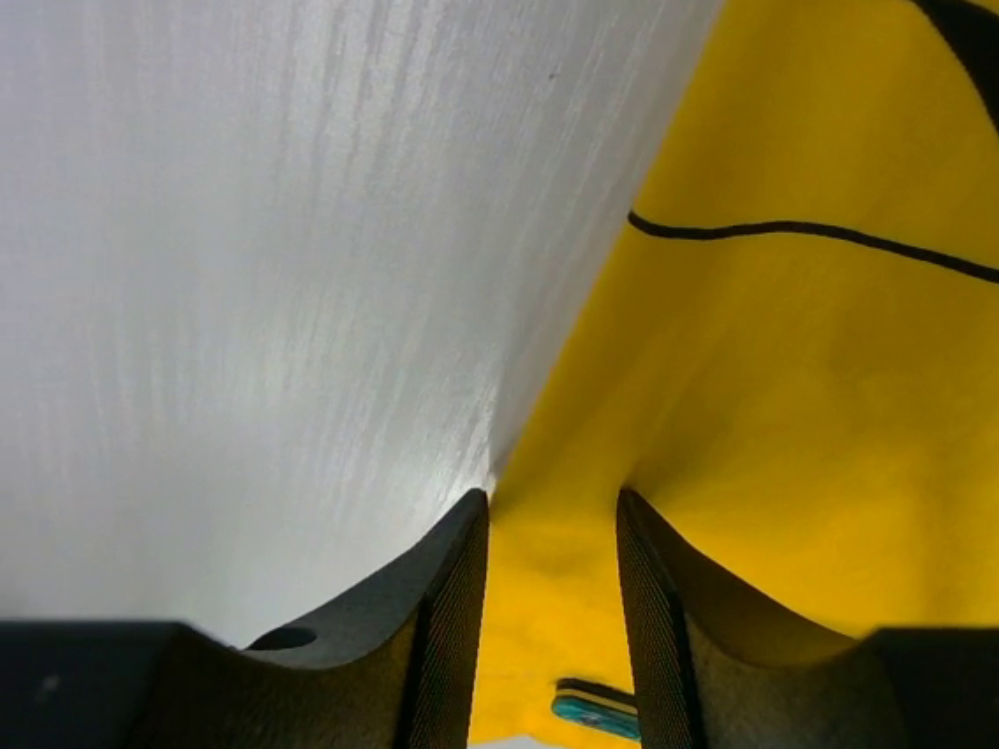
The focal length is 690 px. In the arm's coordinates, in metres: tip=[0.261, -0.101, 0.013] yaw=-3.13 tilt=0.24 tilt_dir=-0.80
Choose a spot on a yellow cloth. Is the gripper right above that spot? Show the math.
Yellow cloth: at (887, 432)
Where the gripper would land: (549, 511)
Gap right in the image ≈ 0.059 m
Gap up in the image ≈ 0.035 m
Image right, in the arm's axes = (cos(yaw), sin(yaw)) = (cos(-3.13), sin(-3.13)) = (-1.000, -0.012)
Image up, in the arm's axes = (-sin(yaw), cos(yaw)) = (0.012, -1.000)
Move = gap right × image right + gap up × image up = 0.059 × (-1.000, -0.012) + 0.035 × (0.012, -1.000) = (-0.059, -0.036) m
New position = tip + move = (0.261, -0.101) + (-0.059, -0.036) = (0.202, -0.137) m
Length of the move = √((-0.059)² + (-0.036)²) = 0.069 m
Lined up (within 0.02 m)? 0.069 ≥ 0.02, so no
